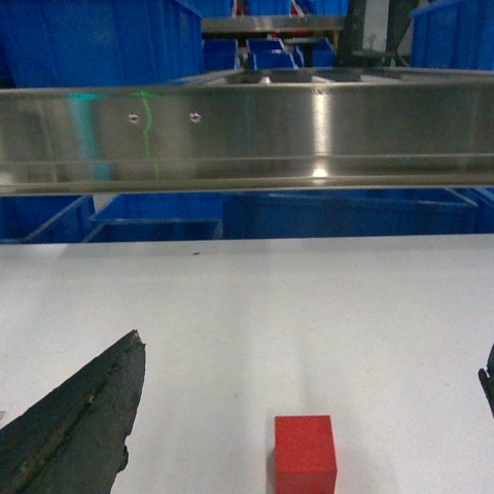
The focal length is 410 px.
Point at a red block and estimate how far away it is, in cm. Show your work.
Location: (305, 454)
Edges: (274, 454), (334, 454)
Size in pixels = 334 - 274 = 60 px
True size ≈ 3.4 cm
Distance from the camera = focal length * true size / size in pixels = 410 * 3.4 / 60 = 23.2 cm
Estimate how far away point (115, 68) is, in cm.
81.9
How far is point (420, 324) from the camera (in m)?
0.368
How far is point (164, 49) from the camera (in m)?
0.810
